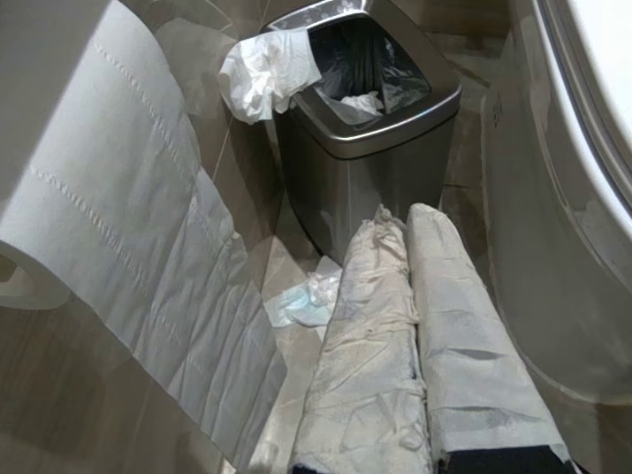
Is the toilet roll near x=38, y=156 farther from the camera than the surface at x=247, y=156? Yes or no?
No
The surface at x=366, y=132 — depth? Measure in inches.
It's roughly 23.0 inches from the lens.
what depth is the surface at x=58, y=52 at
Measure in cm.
The depth is 19.7 centimeters.
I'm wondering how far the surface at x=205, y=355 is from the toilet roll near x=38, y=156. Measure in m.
0.174 meters
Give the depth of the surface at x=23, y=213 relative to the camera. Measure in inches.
Roughly 7.0 inches.
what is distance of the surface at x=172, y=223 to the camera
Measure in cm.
About 26.4 centimeters.
